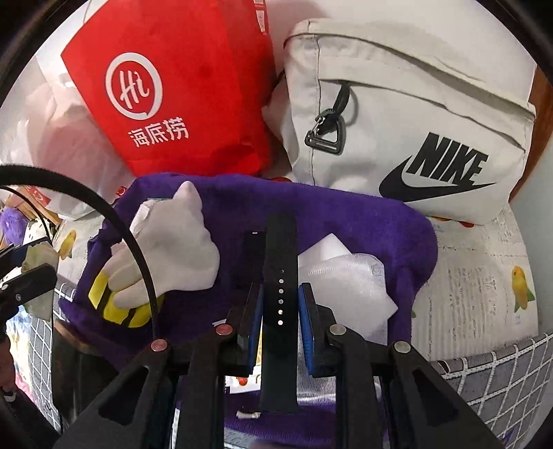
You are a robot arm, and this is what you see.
The purple towel at (345, 214) vs the spot at (157, 284): is the first one farther from the camera?
a: Yes
b: No
Answer:
a
Note to self: check how much farther the spot at (128, 213) is from the camera than the spot at (407, 138).
a: 3 centimeters
b: 9 centimeters
c: 2 centimeters
d: 5 centimeters
Answer:
b
Is the red bag at (180, 86) in excess of 5.9 centimeters from the lens?
a: Yes
b: No
Answer:
a
